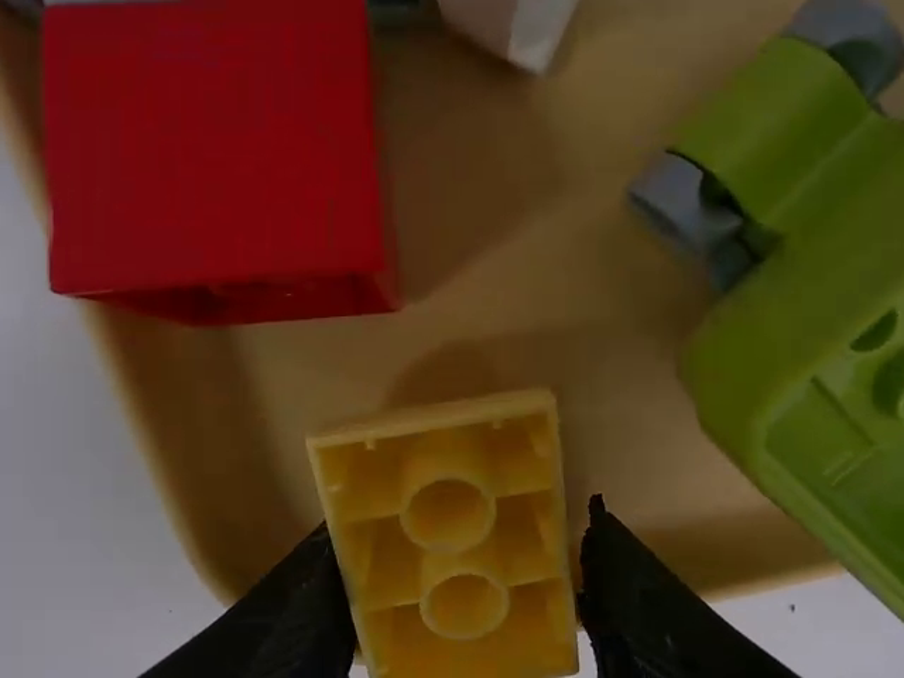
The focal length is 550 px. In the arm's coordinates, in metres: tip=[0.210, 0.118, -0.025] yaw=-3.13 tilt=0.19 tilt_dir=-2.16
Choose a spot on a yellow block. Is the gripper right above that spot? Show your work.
Yellow block: pixel (369, 565)
Going straight down, the gripper lands at: (466, 544)
Gap right in the image: about -0.015 m
Gap up in the image: about 0.006 m (measured parallel to the ground, though from here the point appears below the landing spot)
Image right, in the arm's axes = (cos(yaw), sin(yaw)) = (cos(-3.13), sin(-3.13)) = (-1.000, -0.012)
Image up, in the arm's axes = (-sin(yaw), cos(yaw)) = (0.012, -1.000)
Move = gap right * image right + gap up * image up = -0.015 * (-1.000, -0.012) + 0.006 * (0.012, -1.000) = (0.015, -0.006) m
Target = tip + move = (0.210, 0.118) + (0.015, -0.006) = (0.225, 0.112) m
Length of the move = sqrt(0.015^2 + (-0.006)^2) = 0.016 m
Lined up (within 0.02 m)? 0.016 < 0.02, so yes
